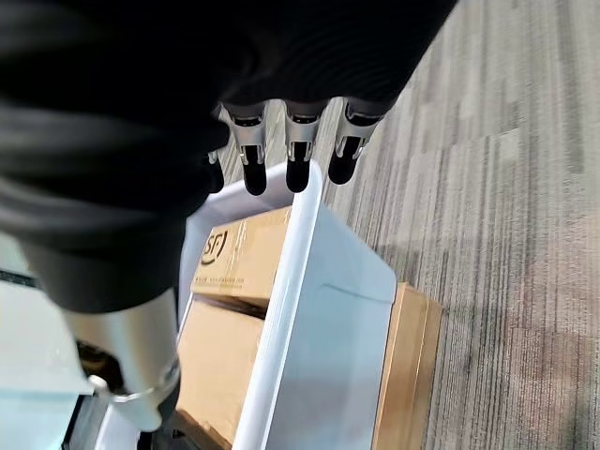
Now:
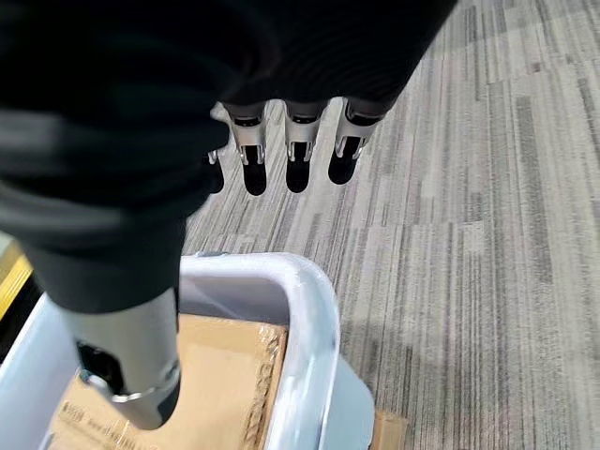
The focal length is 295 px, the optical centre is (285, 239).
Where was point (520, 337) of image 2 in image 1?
[548, 225]
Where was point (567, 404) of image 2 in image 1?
[589, 275]
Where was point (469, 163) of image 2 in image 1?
[506, 74]
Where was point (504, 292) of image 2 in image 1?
[536, 190]
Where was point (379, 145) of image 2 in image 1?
[418, 77]
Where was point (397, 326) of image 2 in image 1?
[435, 237]
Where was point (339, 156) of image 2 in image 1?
on the gripper
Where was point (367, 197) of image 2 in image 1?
[407, 130]
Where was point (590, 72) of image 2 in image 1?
out of view
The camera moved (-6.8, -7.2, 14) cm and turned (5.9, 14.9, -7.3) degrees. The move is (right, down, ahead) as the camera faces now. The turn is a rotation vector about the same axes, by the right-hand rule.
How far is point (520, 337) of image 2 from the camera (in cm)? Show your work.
Match in image 1: (548, 225)
Lens distortion: small
Without the rotation = (548, 225) rotated by (-5.9, -14.9, 7.3) degrees = (433, 279)
Shift in x = 433 - 520 = -87 px
Pixels from centre = 433 - 285 = 148 px
Depth = (focal length · move right - pixels from centre · move ahead) / shift = (295 · (-6.8) - 148 · 14) / (-87) = (-2006 - 2072) / (-87) = -4078 / (-87) = 46.9 cm
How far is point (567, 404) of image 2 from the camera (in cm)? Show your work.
Match in image 1: (589, 275)
Lens distortion: small
Without the rotation = (589, 275) rotated by (-5.9, -14.9, 7.3) degrees = (459, 324)
Shift in x = 459 - 567 = -108 px
Pixels from centre = 459 - 285 = 174 px
Depth = (focal length · move right - pixels from centre · move ahead) / shift = (295 · (-6.8) - 174 · 14) / (-108) = (-2006 - 2436) / (-108) = -4442 / (-108) = 41.1 cm
